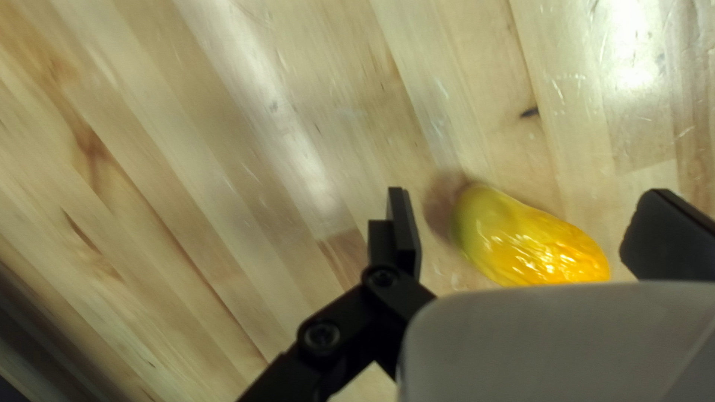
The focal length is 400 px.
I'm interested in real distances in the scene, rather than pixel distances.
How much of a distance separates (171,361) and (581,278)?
1.214ft

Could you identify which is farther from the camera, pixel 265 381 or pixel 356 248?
pixel 356 248

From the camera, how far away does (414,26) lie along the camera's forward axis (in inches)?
9.05

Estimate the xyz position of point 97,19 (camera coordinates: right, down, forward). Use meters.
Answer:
(-0.160, -0.115, 0.243)

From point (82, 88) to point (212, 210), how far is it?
0.383 ft

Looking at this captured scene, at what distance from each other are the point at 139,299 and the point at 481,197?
306 mm

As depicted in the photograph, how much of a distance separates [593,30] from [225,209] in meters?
0.266

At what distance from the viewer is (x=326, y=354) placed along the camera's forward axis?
9.0 centimetres

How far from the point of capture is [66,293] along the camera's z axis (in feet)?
1.181

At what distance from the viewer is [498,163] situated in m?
0.265

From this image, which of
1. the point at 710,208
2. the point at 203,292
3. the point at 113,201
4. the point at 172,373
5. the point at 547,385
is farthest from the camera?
the point at 172,373

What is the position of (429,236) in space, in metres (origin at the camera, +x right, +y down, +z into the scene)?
(0.054, 0.022, 0.296)

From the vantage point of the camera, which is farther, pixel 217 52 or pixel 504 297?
pixel 217 52

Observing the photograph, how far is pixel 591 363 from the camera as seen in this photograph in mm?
65

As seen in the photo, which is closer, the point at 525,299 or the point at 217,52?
the point at 525,299

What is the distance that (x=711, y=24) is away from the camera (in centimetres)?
21.6

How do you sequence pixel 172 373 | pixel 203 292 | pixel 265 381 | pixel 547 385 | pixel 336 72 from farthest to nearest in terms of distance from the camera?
pixel 172 373 > pixel 203 292 > pixel 336 72 > pixel 265 381 > pixel 547 385

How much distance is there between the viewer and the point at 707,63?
0.226 m

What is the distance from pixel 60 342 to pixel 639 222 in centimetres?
48.6

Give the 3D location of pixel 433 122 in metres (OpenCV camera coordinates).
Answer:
(0.049, -0.054, 0.256)

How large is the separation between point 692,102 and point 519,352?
257mm

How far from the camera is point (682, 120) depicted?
242 mm

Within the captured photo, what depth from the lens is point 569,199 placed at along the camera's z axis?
0.895 ft
